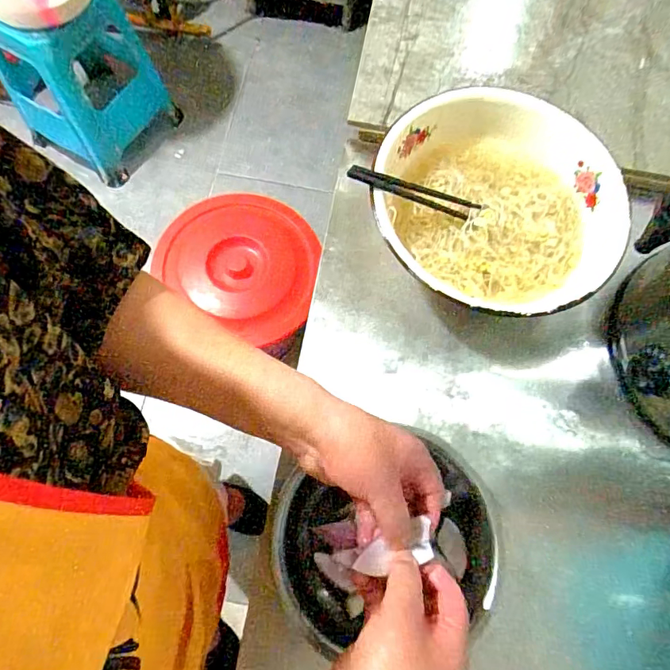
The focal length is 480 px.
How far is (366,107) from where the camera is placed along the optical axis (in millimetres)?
635

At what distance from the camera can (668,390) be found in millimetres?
505

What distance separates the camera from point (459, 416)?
0.56m

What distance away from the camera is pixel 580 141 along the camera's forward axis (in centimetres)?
56.5

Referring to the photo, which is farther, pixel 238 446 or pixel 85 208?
pixel 238 446

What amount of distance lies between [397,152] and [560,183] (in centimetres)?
20.9

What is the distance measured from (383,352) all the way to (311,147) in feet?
4.18

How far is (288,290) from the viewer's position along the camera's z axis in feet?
3.41

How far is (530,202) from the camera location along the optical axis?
0.58 m

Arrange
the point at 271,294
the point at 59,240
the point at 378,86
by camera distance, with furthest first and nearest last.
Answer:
the point at 271,294 > the point at 378,86 > the point at 59,240

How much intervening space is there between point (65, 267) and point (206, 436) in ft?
3.47

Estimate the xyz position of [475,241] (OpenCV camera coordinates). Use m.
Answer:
(0.168, -0.112, 0.569)

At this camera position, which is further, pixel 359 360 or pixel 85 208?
pixel 359 360

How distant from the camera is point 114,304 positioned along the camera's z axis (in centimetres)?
33.2

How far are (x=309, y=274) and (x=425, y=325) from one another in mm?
500

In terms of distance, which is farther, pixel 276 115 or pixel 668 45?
pixel 276 115

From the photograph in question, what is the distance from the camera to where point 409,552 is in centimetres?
35.7

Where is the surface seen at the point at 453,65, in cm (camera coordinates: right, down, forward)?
(17.2, -39.1, 68.9)

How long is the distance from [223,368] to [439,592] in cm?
22.8

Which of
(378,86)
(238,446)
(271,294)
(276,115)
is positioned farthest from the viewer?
(276,115)

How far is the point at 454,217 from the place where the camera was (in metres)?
0.57

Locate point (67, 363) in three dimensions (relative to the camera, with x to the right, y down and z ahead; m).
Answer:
(-0.140, 0.015, 0.249)

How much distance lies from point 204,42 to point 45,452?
196.6 centimetres
